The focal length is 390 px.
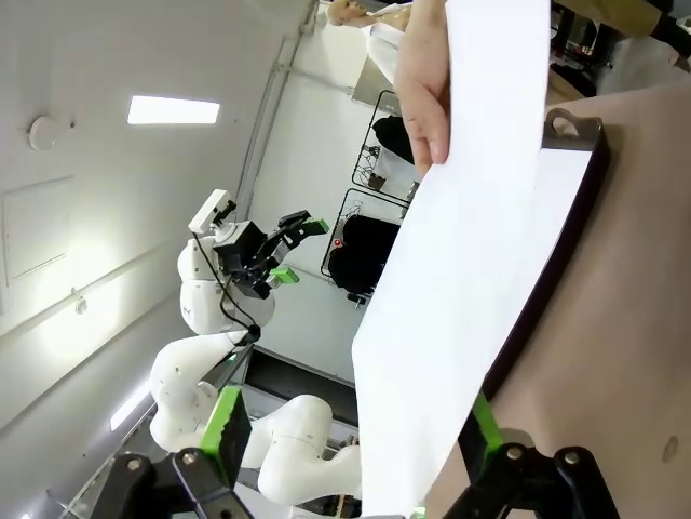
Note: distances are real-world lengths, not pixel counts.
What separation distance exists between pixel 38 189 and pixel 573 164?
2.100 metres

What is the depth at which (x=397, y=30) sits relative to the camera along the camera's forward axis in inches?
66.76

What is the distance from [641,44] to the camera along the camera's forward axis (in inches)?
59.18

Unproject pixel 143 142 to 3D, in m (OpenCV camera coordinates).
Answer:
(-1.351, -0.864, 2.224)

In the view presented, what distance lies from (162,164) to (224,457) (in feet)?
9.598

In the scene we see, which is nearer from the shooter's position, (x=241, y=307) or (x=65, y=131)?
(x=241, y=307)

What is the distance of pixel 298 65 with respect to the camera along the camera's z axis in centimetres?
408.2

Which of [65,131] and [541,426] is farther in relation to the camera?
[65,131]

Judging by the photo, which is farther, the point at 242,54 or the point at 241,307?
the point at 242,54

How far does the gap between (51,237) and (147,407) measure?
2.315 meters

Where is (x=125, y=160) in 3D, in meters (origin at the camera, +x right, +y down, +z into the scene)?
(-1.402, -0.710, 2.111)

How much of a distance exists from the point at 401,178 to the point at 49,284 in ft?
12.028

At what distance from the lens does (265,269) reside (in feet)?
1.841

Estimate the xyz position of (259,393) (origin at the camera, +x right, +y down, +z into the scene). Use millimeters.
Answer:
(-1204, 1662, 5097)

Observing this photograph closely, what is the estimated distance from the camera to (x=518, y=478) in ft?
0.286

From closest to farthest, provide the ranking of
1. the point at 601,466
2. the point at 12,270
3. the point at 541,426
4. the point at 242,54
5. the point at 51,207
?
the point at 601,466, the point at 541,426, the point at 12,270, the point at 51,207, the point at 242,54

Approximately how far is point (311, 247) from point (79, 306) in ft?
10.193

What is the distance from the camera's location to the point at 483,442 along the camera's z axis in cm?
11.0

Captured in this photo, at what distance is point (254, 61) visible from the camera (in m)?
3.282

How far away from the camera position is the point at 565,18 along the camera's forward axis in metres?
1.810

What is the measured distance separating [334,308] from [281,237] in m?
4.510

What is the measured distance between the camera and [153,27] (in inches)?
69.35

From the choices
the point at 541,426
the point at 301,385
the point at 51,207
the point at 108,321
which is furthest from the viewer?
the point at 301,385
